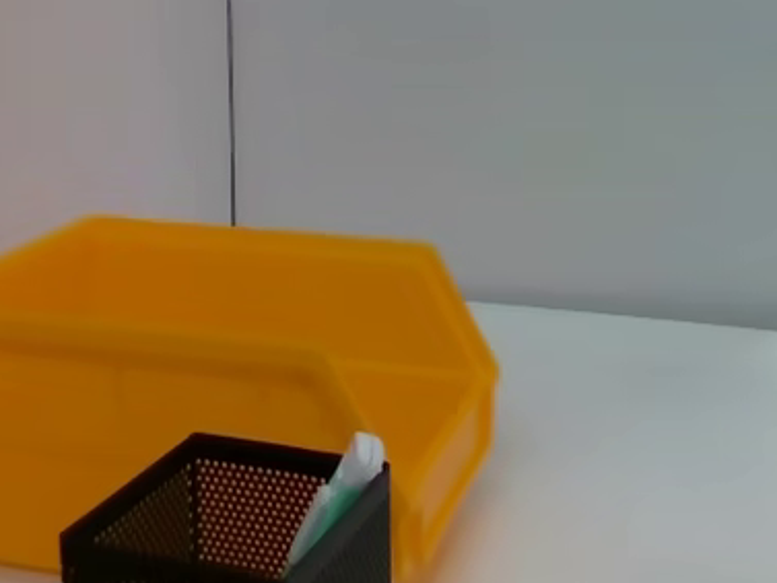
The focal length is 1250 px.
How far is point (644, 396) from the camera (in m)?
0.720
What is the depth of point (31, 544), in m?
0.523
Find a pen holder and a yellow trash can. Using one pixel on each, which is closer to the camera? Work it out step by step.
Pen holder: pixel (196, 536), depth: about 41.7 cm
Yellow trash can: pixel (118, 336), depth: about 48.4 cm
Compare the depths: 41.7 < 48.4
Closer: pen holder
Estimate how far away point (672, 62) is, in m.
0.833
